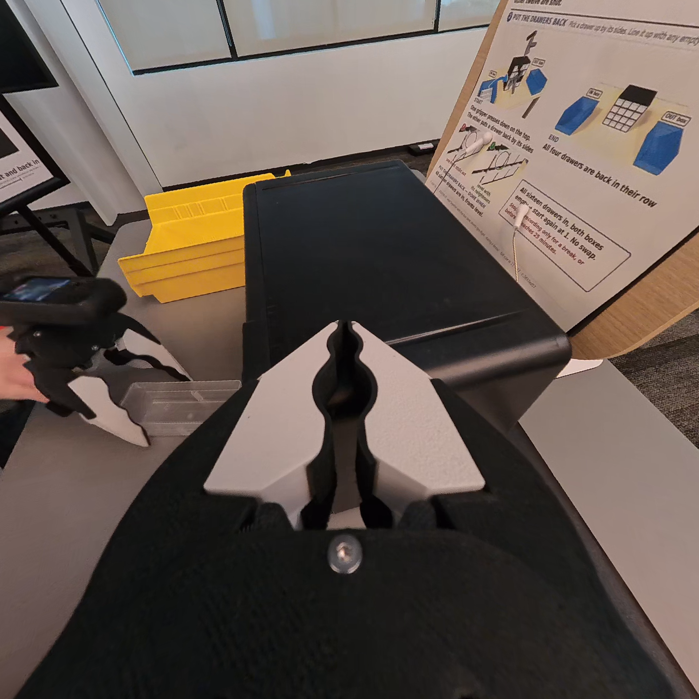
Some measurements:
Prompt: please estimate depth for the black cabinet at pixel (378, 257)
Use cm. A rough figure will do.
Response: 20

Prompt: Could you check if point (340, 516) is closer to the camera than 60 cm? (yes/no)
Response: Yes.

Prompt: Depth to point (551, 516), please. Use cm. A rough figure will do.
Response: 6

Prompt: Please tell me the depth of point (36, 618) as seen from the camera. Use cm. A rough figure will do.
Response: 26

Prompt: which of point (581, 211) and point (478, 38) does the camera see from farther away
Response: point (478, 38)

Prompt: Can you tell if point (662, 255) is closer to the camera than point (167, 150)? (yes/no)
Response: Yes.

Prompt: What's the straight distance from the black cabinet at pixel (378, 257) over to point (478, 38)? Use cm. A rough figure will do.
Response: 336

